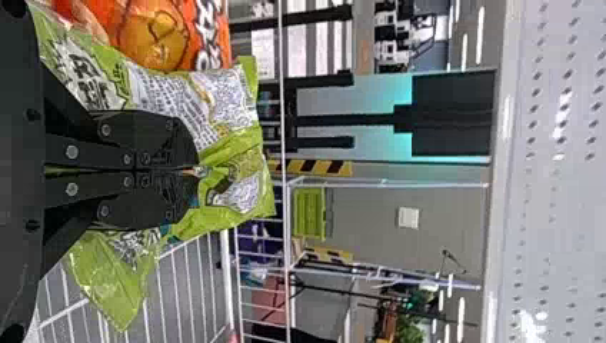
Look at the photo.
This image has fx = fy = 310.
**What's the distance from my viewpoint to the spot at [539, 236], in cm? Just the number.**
32.8

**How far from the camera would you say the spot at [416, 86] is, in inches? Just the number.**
48.8

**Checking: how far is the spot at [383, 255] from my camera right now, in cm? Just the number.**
206.9

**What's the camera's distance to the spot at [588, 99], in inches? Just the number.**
11.8

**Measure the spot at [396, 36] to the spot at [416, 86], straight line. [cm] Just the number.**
849.0

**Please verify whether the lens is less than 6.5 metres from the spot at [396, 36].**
no

